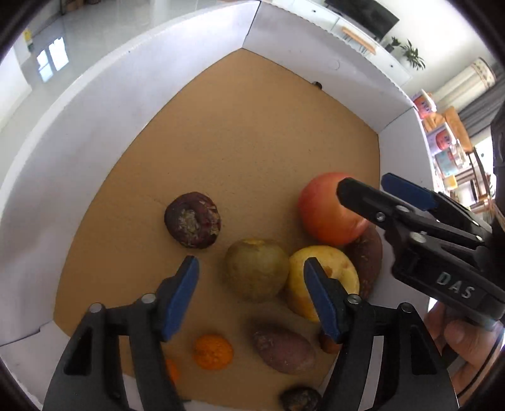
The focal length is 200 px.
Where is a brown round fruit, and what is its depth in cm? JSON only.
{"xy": [192, 217], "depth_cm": 13.1}
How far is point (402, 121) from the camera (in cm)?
21.7
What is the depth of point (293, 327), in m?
0.155
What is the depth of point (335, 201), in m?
0.139
